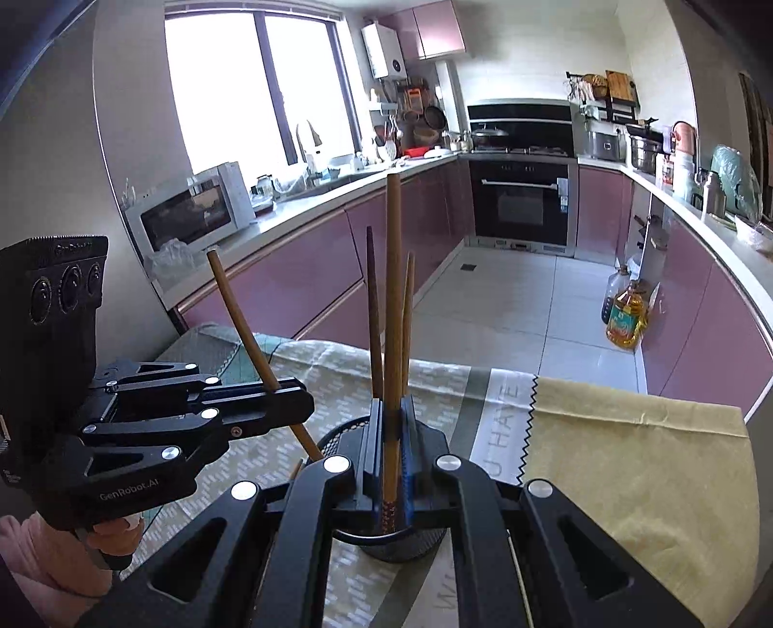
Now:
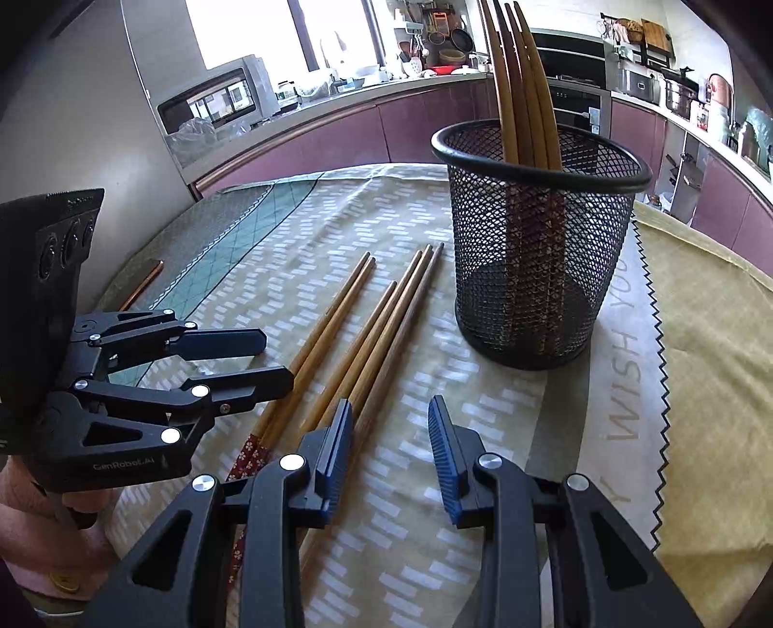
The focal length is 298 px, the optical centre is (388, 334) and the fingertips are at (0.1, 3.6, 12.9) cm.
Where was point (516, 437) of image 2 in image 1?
[372, 600]
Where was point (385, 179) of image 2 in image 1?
[322, 369]
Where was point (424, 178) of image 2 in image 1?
[352, 372]
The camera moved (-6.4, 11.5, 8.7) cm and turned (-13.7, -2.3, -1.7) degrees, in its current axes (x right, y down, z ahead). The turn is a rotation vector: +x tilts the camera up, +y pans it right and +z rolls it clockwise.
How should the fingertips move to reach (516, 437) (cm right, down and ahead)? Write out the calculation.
Same point in image 1: (372, 600)
Lens distortion: too large to triangulate
Depth ≈ 11.4 cm
Right of the camera ≈ 5.5 cm
Down from the camera ≈ 4.4 cm
Offset = (right, down, depth) - fingertips = (5.5, 4.4, 11.4) - (0.1, 3.6, 12.9) = (5.4, 0.8, -1.5) cm
If I closed now, would that point be between the fingertips? no
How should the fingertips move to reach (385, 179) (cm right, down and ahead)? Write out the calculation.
Same point in image 1: (322, 369)
Lens distortion: too large to triangulate
Depth ≈ 28.0 cm
Right of the camera ≈ -0.3 cm
Down from the camera ≈ -16.2 cm
Offset = (right, down, depth) - fingertips = (-0.3, -16.2, 28.0) - (0.1, 3.6, 12.9) = (-0.4, -19.8, 15.1) cm
If I closed now, would that point be between the fingertips? no
